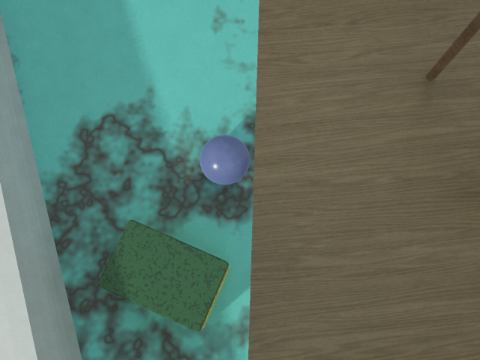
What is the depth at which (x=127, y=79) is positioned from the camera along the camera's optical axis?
41.7cm

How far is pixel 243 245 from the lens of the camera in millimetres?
377

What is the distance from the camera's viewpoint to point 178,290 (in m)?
0.33

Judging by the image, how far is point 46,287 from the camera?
1.095 ft

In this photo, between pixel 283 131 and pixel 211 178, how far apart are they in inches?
36.51

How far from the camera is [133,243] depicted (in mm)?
338

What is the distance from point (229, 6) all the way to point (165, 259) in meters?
0.26

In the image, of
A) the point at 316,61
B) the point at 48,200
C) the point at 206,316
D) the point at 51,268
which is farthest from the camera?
the point at 316,61

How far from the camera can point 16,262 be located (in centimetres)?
30.0

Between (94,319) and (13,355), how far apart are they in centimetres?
6.8

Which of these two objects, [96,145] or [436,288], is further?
[436,288]

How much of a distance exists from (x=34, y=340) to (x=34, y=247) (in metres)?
0.07

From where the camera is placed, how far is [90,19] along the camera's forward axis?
0.43m

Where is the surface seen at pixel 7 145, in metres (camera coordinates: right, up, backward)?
(-0.186, 0.028, -0.349)

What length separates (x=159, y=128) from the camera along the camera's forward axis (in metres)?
0.40

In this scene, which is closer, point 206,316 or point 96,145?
point 206,316

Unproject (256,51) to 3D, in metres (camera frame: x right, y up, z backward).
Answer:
(0.016, 0.125, -0.424)
